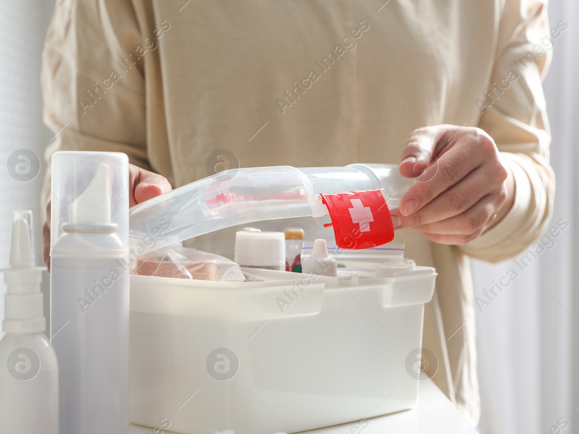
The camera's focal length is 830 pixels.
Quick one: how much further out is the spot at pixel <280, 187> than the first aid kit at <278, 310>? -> The spot at pixel <280, 187> is farther by 0.073 meters.
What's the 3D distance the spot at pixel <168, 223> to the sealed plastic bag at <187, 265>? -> It comes to 0.042 meters.
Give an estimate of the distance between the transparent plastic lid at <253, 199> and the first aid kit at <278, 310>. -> Estimated: 0.095 meters.
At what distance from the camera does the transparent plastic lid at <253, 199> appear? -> That's 0.521 meters.
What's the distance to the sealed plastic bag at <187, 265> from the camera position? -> That's 0.485 meters.
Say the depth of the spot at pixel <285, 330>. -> The camera is 0.463 meters from the spot at pixel <285, 330>.
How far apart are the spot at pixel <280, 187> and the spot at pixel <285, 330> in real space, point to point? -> About 0.108 meters, straight-line.
